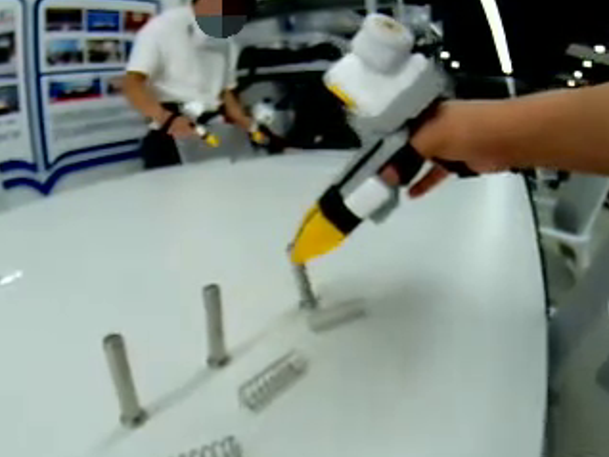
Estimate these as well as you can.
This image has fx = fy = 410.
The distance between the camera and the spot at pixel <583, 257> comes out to 91.6cm.
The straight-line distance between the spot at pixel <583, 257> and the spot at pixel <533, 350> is 84.7cm.
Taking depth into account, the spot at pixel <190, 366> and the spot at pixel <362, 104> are 22.2cm apart.
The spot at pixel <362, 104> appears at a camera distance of 28.0cm.
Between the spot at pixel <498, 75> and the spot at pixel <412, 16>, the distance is 180.7cm.
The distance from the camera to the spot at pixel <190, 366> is 26.2cm.
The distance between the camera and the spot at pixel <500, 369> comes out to 26.3cm.
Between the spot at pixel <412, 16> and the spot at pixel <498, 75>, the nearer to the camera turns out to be the spot at pixel <412, 16>.
